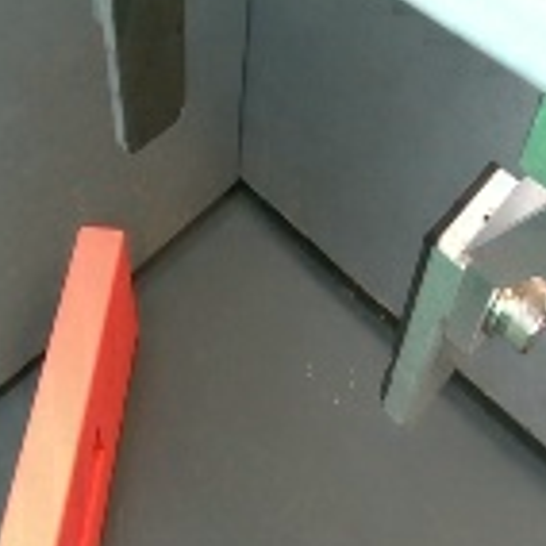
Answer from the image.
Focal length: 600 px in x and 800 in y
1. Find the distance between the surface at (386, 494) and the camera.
Approx. 31.0 centimetres
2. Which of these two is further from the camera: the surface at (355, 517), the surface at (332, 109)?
The surface at (332, 109)
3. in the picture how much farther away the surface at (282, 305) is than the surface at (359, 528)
Approx. 7.3 centimetres
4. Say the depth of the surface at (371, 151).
Approx. 37.6 centimetres
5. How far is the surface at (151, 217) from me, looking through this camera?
Approx. 37.5 centimetres
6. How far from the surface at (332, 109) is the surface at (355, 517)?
Approx. 19.0 centimetres
